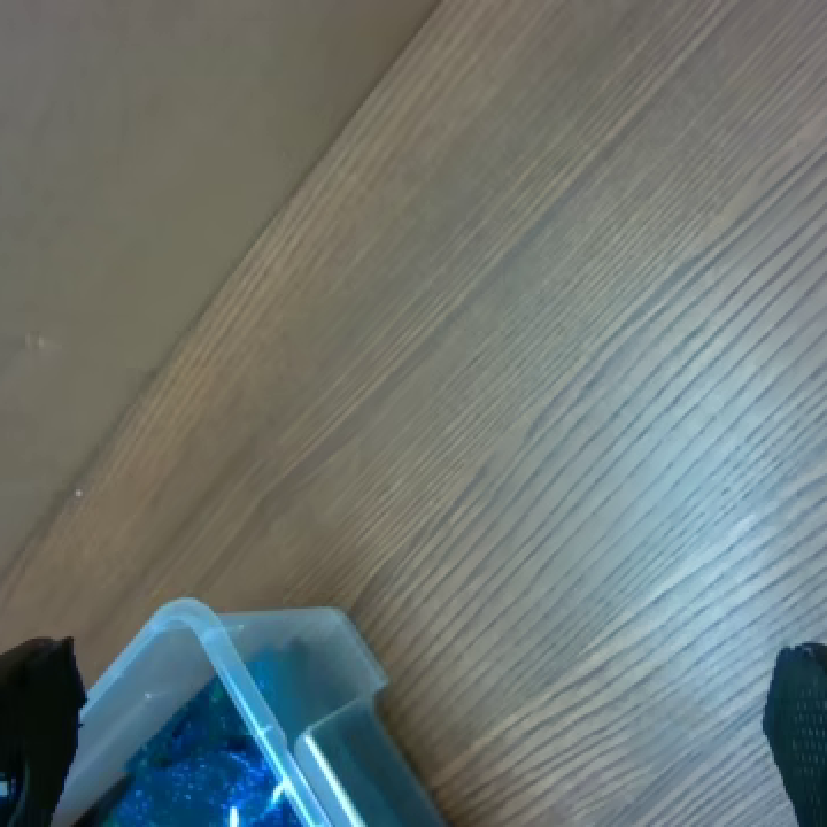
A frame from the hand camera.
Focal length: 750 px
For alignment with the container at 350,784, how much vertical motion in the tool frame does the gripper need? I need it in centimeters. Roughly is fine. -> 27cm down
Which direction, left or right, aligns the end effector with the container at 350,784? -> left
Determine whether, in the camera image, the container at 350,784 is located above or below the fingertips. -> below
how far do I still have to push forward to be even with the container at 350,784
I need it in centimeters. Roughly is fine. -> about 20cm
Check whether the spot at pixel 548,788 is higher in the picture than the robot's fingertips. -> no
